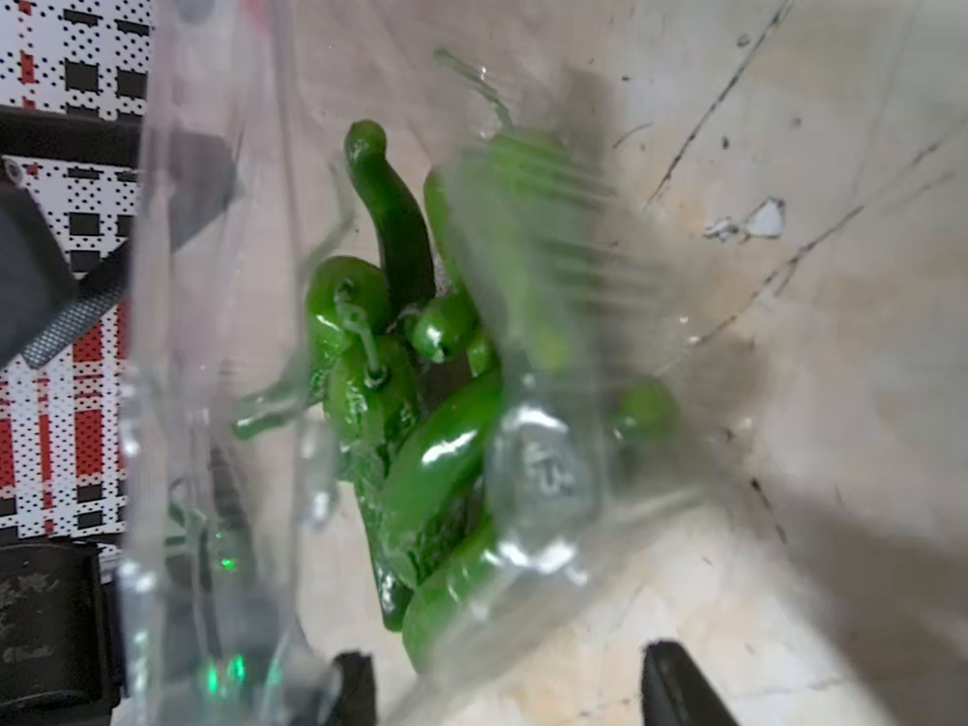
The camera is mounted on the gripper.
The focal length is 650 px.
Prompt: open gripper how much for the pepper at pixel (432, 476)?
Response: about 1.5 cm

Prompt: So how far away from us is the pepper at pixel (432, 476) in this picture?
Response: about 11.6 cm

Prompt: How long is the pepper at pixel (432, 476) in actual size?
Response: about 3.8 cm

